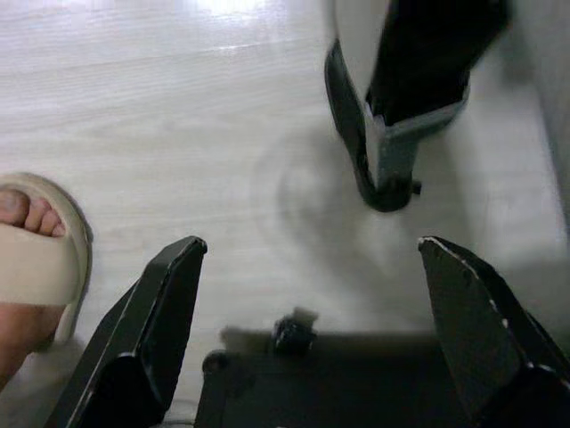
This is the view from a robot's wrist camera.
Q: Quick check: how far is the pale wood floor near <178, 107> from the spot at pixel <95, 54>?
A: ~9.9 centimeters
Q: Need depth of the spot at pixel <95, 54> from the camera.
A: ~38.3 centimeters
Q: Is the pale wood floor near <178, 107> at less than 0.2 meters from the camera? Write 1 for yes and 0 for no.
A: 0
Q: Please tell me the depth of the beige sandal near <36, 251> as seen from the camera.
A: ~42.3 centimeters
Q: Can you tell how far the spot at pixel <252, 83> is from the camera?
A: ~39.4 centimeters
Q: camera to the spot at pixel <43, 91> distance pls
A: ~39.4 centimeters
